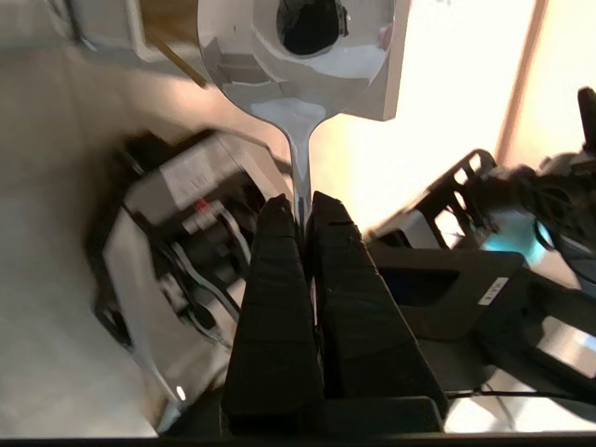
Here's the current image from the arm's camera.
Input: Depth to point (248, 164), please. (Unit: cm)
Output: 88.5
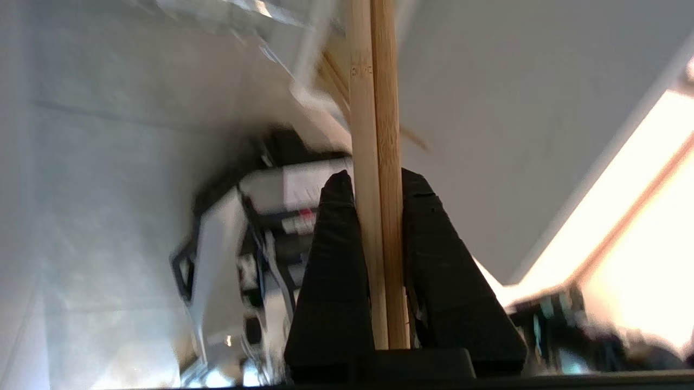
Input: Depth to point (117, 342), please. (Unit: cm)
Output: 113.8
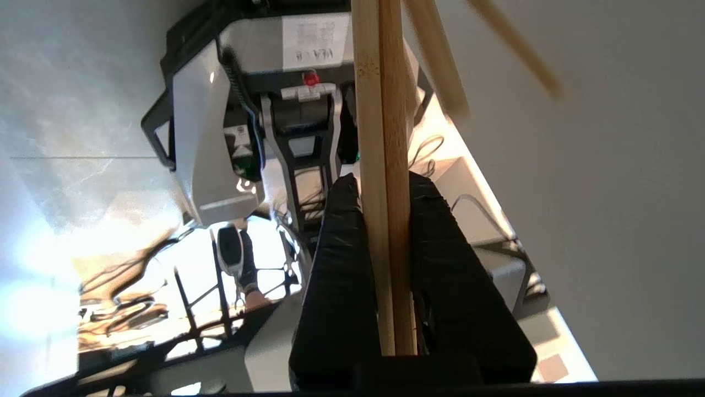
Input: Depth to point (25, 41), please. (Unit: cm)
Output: 67.7
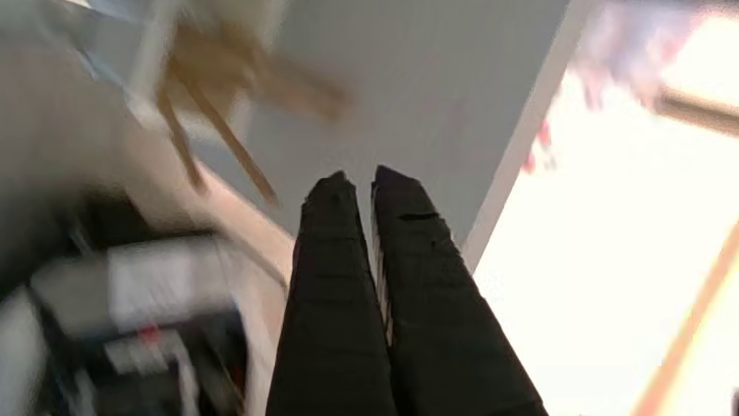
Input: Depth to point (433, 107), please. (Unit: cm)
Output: 32.2
